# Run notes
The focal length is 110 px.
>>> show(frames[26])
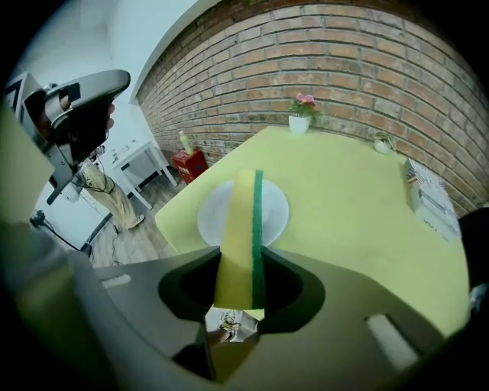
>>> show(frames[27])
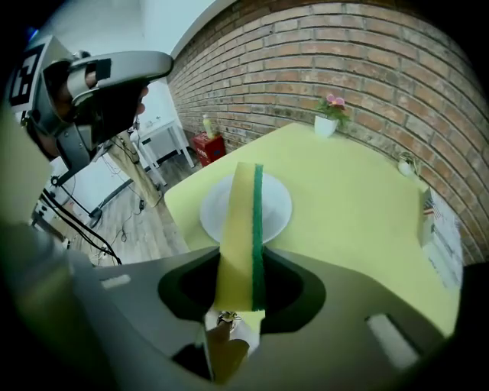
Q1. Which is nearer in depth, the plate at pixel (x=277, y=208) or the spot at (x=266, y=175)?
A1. plate at pixel (x=277, y=208)

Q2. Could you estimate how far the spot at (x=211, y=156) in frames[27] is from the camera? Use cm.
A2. 106.8

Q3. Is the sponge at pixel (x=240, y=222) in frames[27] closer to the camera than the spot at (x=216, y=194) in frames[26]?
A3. yes

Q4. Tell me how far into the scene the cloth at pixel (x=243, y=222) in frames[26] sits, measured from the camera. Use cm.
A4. 10.2

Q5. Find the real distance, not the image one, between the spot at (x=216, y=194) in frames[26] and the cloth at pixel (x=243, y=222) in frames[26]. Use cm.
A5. 13.5

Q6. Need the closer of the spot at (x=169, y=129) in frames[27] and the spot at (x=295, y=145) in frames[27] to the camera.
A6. spot at (x=295, y=145) in frames[27]

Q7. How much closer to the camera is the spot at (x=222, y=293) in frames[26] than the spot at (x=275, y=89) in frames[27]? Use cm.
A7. 37.3

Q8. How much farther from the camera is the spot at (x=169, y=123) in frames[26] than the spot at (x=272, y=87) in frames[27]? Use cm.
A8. 56.7

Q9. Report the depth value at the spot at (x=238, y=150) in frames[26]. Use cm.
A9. 36.7

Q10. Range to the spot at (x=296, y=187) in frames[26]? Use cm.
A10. 21.6

